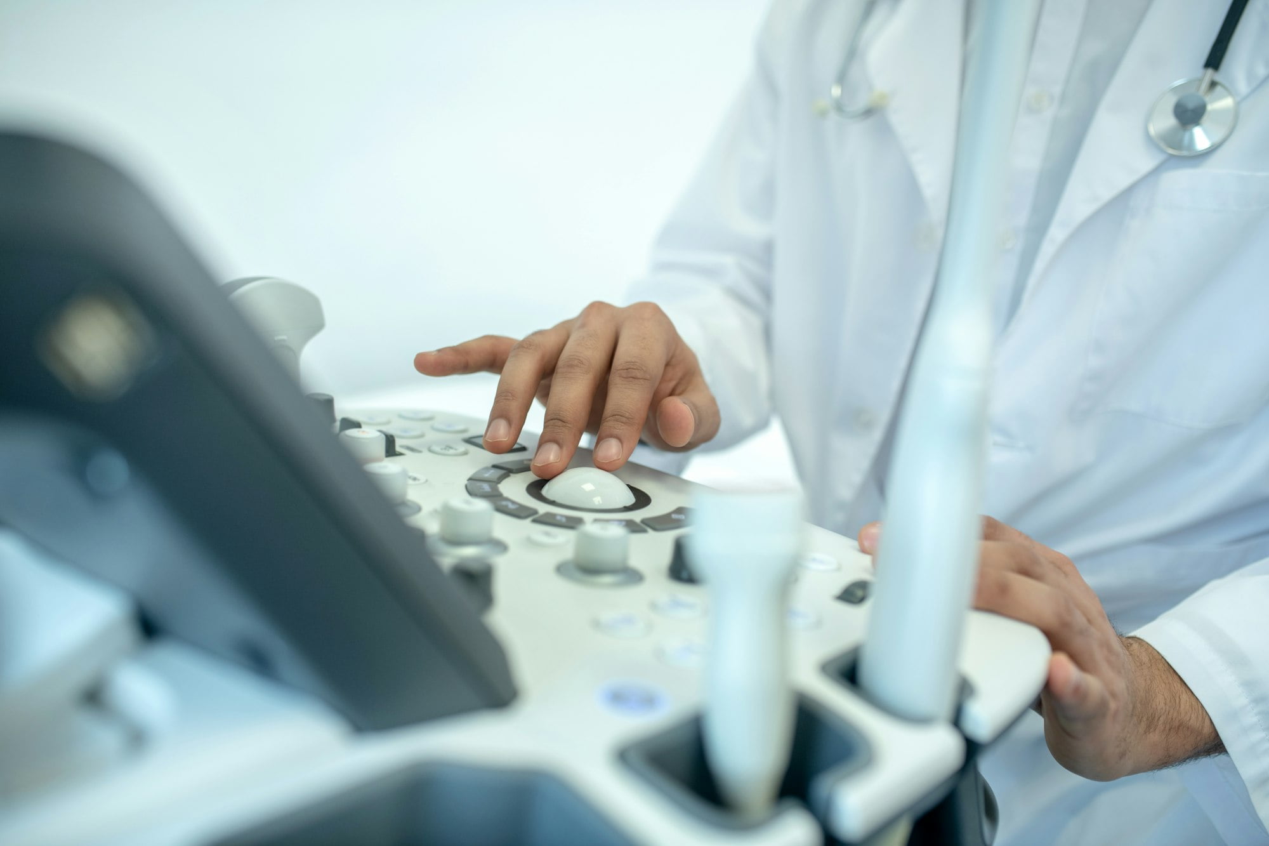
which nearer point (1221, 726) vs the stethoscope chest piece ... Point (1221, 726).
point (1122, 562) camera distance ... 0.557 metres.
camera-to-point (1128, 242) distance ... 0.544 metres.
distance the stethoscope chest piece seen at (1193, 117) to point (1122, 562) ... 0.223 metres.
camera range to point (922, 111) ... 0.597 metres.
